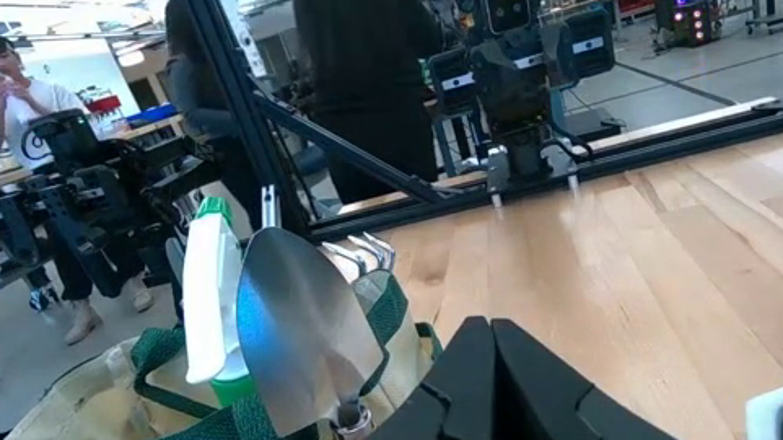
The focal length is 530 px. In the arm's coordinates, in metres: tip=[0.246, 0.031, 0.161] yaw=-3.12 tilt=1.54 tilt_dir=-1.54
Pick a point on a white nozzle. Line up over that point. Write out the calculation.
White nozzle: at (212, 303)
Going straight down, the gripper lands: below the picture
Error right in the picture ≈ -0.102 m
Error up in the picture ≈ 0.080 m
Picture right, in the arm's axes = (cos(yaw), sin(yaw)) = (cos(-3.12), sin(-3.12)) = (-1.000, -0.022)
Picture up, in the arm's axes = (-sin(yaw), cos(yaw)) = (0.022, -1.000)
Move = error right × picture right + error up × picture up = -0.102 × (-1.000, -0.022) + 0.080 × (0.022, -1.000) = (0.104, -0.078) m
Target = tip + move = (0.246, 0.031) + (0.104, -0.078) = (0.350, -0.047) m
Length of the move = √(0.104² + (-0.078)²) = 0.130 m
Lined up before the move (within 0.02 m)? 0.130 ≥ 0.02, so no
